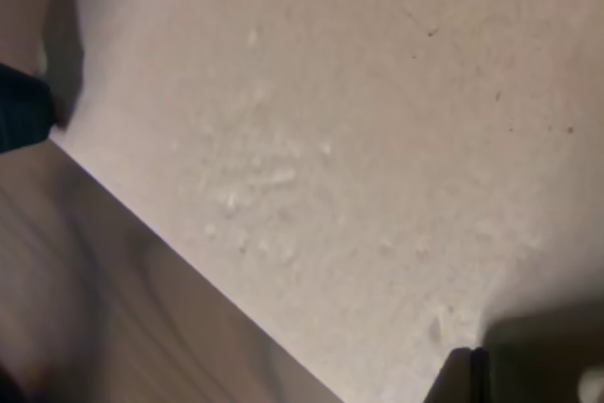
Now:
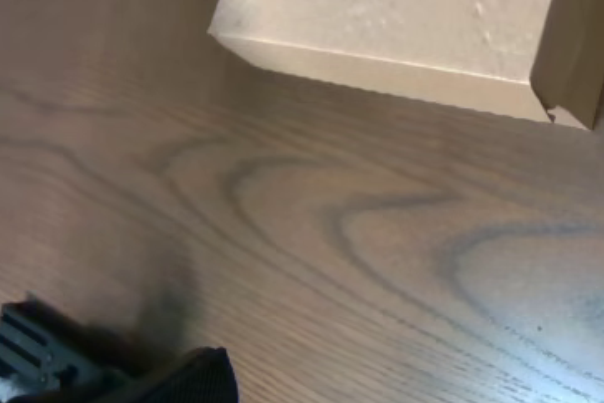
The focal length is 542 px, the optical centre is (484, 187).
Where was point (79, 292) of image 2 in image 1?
out of view
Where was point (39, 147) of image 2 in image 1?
out of view
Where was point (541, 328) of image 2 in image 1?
out of view
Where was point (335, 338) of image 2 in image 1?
out of view
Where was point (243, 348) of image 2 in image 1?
out of view
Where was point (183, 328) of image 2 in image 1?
out of view
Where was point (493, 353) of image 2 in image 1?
out of view
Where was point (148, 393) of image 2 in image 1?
on the gripper
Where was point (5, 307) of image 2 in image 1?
out of view
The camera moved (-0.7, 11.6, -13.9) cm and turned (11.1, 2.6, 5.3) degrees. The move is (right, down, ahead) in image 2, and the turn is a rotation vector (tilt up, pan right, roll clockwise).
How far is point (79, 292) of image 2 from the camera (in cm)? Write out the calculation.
Same point in image 1: out of view, so can't triangulate
Depth by eye ≈ 49.6 cm
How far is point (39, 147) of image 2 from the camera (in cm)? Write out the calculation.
Same point in image 1: out of view, so can't triangulate
Depth by eye ≈ 55.2 cm
